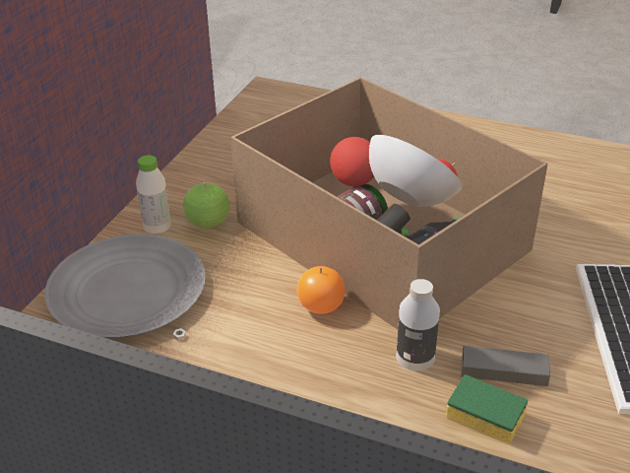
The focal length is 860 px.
Tell me the distance between the camera and the sponge located at (486, 408).
Options: 2.5 ft | 3.6 ft | 1.7 ft
3.6 ft
How far away does the spot at (400, 300) sit from the point where this was shot?
Options: 4.0 ft | 2.6 ft
4.0 ft
How far is the bowl located at (410, 172) from me, looking through this camera?
Options: 4.2 ft | 8.7 ft
4.2 ft
